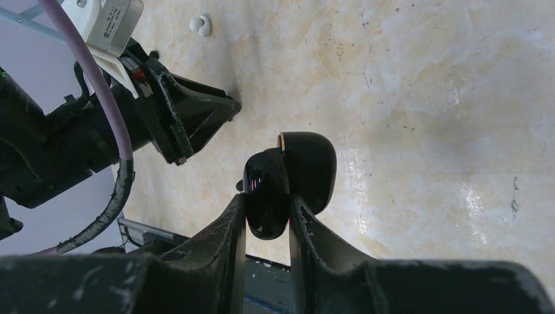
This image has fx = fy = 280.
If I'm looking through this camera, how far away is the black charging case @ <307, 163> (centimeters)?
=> Roughly 14.0 cm.
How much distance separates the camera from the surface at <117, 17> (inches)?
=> 7.1 in.
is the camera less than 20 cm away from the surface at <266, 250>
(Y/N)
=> N
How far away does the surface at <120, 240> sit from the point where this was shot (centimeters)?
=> 80.7 cm or so.
